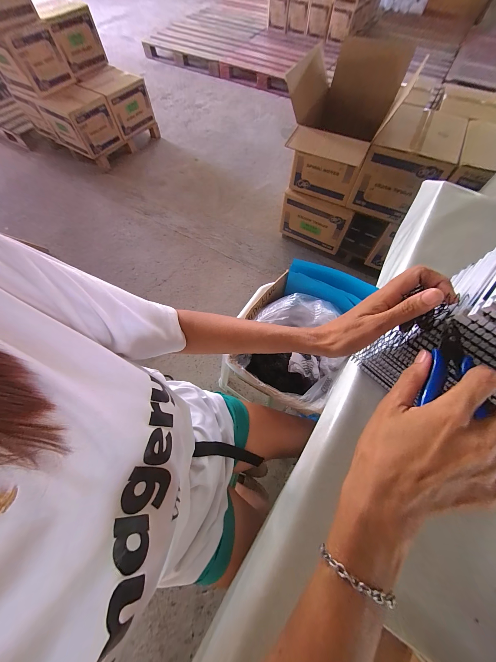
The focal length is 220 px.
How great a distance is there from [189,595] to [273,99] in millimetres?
3308

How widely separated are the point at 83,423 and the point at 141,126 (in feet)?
7.33

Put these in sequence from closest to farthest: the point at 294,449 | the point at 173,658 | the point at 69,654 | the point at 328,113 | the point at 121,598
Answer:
the point at 69,654
the point at 121,598
the point at 294,449
the point at 173,658
the point at 328,113

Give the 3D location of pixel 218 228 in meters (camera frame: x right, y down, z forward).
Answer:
(-0.211, -0.726, 1.585)

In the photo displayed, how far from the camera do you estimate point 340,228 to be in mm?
1210

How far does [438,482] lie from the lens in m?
0.16

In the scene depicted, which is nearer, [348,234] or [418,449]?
[418,449]

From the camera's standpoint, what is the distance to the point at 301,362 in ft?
1.64

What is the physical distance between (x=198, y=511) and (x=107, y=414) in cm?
27.6

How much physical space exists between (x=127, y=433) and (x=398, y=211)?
50.68 inches

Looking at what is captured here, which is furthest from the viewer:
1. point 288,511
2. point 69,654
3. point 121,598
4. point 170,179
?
point 170,179

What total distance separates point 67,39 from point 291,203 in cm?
169.2

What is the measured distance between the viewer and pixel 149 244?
58.76 inches

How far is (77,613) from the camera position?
14.9 centimetres

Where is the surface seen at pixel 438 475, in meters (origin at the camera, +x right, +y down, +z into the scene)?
(0.135, 0.102, 0.158)

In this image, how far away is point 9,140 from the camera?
169.0 cm

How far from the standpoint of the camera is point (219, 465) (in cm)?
42.5

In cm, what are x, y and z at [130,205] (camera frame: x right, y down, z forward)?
(-84.7, -90.9, 161.7)

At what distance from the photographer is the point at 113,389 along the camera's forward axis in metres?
0.21

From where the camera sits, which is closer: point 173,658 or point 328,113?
point 173,658

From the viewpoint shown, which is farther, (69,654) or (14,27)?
(14,27)

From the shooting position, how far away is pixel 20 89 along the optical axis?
1356mm

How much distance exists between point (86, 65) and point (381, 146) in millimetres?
1928
